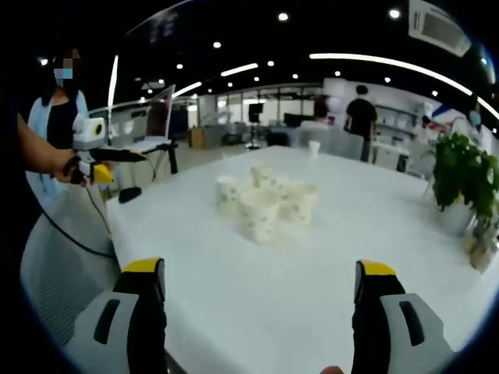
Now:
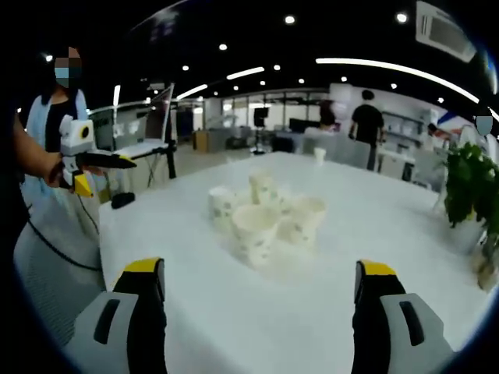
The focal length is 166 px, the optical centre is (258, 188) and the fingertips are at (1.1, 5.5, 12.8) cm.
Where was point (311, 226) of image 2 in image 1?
[307, 206]
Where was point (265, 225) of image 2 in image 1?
[269, 201]
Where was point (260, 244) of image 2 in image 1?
[265, 220]
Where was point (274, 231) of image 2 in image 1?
[276, 209]
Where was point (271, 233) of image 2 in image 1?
[274, 211]
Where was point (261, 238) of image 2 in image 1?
[266, 214]
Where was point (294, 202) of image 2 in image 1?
[292, 187]
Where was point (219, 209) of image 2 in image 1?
[226, 194]
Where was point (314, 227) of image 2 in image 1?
[310, 207]
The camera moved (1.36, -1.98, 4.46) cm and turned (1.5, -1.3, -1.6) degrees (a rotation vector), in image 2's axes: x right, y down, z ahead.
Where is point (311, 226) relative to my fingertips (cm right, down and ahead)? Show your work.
Same point in image 1: (307, 206)
Lens distortion: too large to triangulate
Depth ≈ 27.8 cm
Right of the camera ≈ 9.5 cm
Down from the camera ≈ 6.7 cm
Offset = (right, down, depth) - fingertips = (9.5, 6.7, 27.8) - (1.1, 5.5, 12.8) = (8.4, 1.2, 15.0) cm
If I closed now, would that point be between the fingertips? no
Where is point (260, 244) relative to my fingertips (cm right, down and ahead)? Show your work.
Same point in image 1: (265, 220)
Lens distortion: too large to triangulate
Depth ≈ 23.3 cm
Right of the camera ≈ 0.4 cm
Down from the camera ≈ 8.1 cm
Offset = (right, down, depth) - fingertips = (0.4, 8.1, 23.3) - (1.1, 5.5, 12.8) = (-0.7, 2.6, 10.5) cm
If I closed now, would that point be between the fingertips? no
